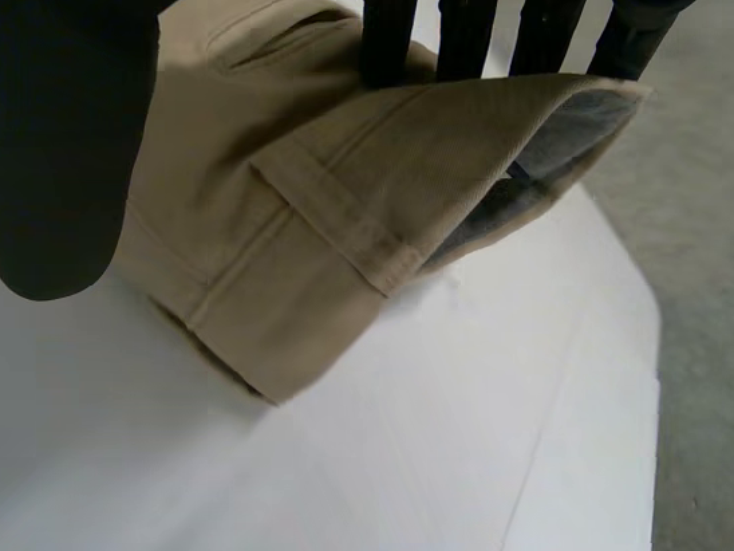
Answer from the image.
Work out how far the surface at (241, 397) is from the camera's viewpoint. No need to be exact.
203 mm from the camera.
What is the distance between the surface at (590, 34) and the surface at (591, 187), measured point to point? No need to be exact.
Estimated: 187 mm.
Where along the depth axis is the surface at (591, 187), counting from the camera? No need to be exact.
Its depth is about 676 mm.
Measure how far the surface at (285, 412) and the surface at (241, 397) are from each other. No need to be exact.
About 21 mm.
